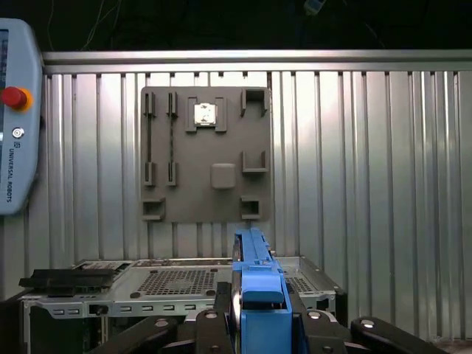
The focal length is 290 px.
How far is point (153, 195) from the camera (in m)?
0.46
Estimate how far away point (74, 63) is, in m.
0.47
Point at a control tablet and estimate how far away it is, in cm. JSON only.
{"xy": [15, 119], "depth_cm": 42.9}
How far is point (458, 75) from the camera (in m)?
0.49
